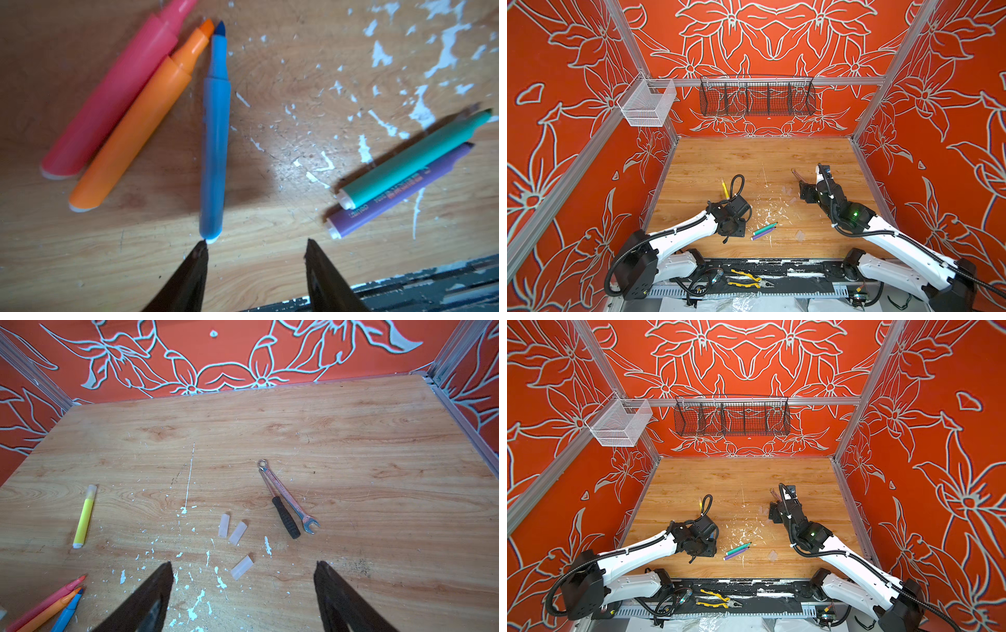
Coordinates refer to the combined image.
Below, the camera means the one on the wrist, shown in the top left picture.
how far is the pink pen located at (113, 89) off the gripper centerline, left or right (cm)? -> left: 6.9
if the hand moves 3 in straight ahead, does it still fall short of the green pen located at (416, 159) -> Nope.
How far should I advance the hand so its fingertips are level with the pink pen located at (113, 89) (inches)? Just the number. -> 1.2
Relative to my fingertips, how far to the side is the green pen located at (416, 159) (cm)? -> right: 11.7
